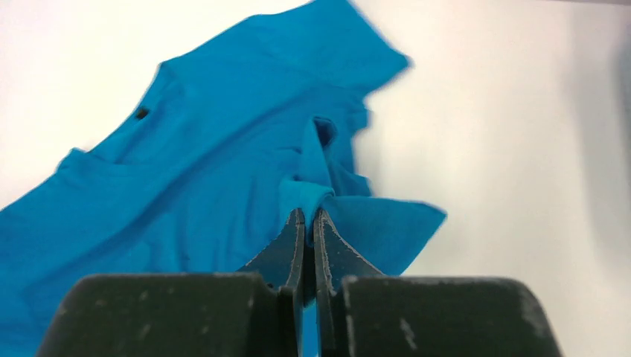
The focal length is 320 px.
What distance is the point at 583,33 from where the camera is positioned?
0.390m

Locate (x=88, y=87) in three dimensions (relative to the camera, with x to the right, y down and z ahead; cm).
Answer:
(-30.9, -12.7, 43.5)

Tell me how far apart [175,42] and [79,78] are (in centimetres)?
14.2

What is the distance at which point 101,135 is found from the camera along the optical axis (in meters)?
0.404

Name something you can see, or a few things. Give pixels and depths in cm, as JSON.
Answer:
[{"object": "blue t-shirt", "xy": [208, 171], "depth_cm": 37.0}]

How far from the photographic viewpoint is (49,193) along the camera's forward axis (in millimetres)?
372

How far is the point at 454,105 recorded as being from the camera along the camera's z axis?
371 mm

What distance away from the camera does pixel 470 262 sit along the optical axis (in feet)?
1.017

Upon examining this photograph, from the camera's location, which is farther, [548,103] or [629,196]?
[548,103]

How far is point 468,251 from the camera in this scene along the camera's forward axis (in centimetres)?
31.4

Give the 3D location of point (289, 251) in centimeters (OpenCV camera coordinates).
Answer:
(-0.7, 2.1, 9.2)

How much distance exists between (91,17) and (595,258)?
27.99 inches

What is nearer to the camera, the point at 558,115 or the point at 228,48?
the point at 558,115

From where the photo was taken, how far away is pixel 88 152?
39.5 centimetres

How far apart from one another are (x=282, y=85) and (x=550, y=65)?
322mm

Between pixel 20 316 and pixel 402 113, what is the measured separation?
18.27 inches

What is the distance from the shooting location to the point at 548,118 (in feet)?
1.163

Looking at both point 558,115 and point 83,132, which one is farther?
point 83,132
